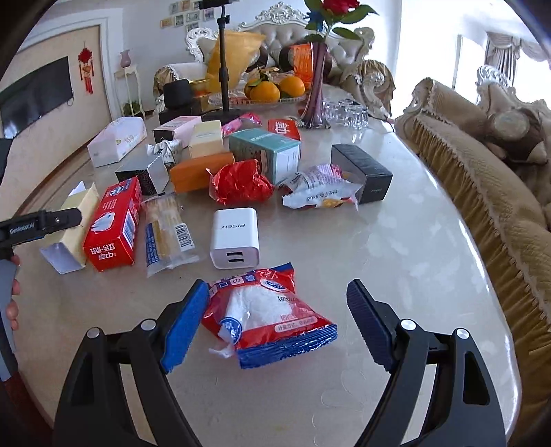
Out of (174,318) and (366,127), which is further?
(366,127)

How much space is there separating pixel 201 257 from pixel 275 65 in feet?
5.680

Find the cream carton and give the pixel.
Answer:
[74, 239]

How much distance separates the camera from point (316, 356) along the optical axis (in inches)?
4.41

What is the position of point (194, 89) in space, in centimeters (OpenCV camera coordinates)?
(-23.8, -38.6, 46.7)

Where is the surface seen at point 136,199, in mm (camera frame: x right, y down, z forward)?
(-153, -28, 189)

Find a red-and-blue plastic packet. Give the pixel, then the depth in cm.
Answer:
[269,316], 9.9 cm

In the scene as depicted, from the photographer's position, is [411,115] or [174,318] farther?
[411,115]

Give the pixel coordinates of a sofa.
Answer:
(482,192)

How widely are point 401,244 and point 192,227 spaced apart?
0.202 metres

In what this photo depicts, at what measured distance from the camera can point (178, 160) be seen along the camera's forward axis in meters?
0.281

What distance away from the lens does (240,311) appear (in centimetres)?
9.8

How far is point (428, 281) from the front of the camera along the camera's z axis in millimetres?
147

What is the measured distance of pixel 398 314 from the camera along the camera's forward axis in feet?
0.423

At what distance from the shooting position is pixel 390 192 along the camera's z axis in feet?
0.788

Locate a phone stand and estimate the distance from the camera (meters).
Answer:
[224, 68], 0.359 meters

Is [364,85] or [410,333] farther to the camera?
[364,85]

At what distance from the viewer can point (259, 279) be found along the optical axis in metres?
0.119

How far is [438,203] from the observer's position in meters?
0.230

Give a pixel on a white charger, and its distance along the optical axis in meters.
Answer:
(234,237), 0.150 meters

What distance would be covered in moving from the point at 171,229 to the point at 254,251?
0.252 ft

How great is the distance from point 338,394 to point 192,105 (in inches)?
23.62

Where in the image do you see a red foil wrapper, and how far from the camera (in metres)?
[241,184], 0.180 metres
